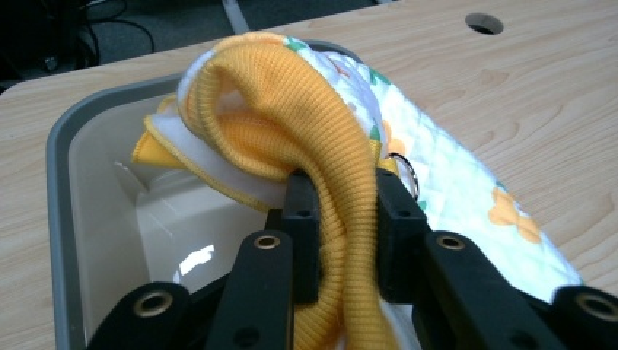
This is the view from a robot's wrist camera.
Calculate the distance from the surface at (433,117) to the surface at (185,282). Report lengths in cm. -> The distance is about 26.6 centimeters.
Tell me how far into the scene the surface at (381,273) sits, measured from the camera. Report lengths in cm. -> About 8.2 centimeters.
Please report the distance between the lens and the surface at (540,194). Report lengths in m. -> 0.273 meters or so.
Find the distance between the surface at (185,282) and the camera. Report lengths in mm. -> 212 millimeters from the camera.
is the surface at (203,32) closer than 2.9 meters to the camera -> yes
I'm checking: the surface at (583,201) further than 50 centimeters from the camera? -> no
